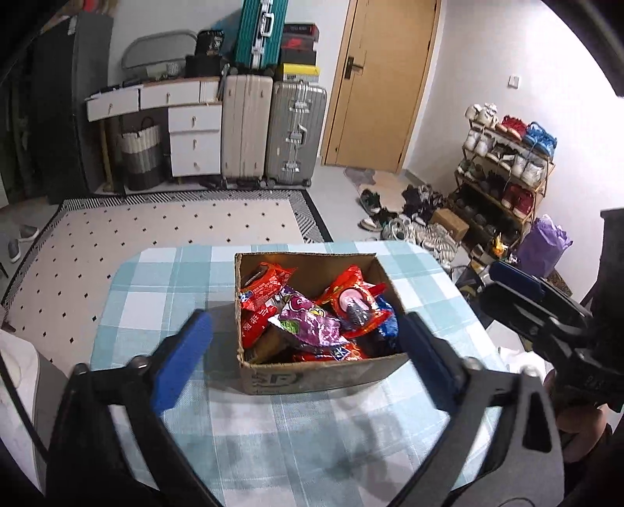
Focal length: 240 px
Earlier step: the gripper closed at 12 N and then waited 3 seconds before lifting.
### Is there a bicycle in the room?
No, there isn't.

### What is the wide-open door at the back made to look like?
The door is closed, and it looks like light wood.

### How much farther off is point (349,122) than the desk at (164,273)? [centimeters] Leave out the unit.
168.6

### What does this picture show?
A gripper reaches toward a checked tablecloth holding an open box of shiny snack packets, in a room with suitcases, a shoe rack and a rug.

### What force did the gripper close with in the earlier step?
12 N

